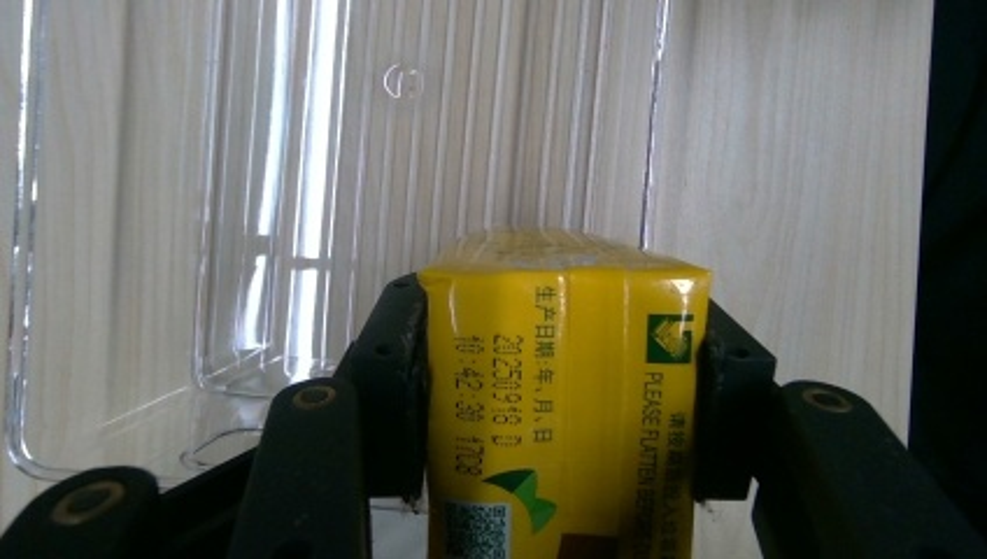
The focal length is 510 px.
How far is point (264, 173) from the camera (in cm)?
20.0
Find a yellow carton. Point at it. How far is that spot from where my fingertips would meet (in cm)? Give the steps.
Where the fingertips would meet: at (536, 313), depth ~ 11.4 cm
Yellow carton: at (566, 313), depth ~ 7.2 cm
Forward = object depth - fingertip depth = 7.2 - 11.4 = -4.2 cm
Right of the fingertips ~ 0.1 cm
Down from the fingertips ~ -0.3 cm
Total distance = sqrt(forward**2 + right**2 + down**2) = sqrt((-4.2)**2 + 0.1**2 + (-0.3)**2) = 4.2 cm
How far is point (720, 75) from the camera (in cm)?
19.7
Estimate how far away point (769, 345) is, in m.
0.201
